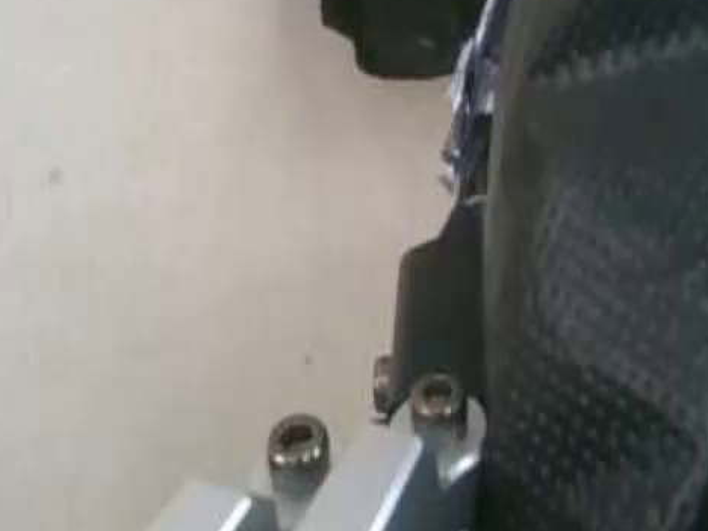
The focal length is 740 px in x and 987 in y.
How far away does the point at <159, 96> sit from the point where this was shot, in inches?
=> 14.8 in
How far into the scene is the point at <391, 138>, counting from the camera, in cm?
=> 41.2 cm
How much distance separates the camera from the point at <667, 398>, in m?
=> 0.066 m
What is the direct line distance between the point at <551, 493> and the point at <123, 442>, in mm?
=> 435 mm
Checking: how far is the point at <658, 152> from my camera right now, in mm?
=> 69 mm
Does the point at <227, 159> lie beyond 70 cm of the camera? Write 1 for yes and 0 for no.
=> 0
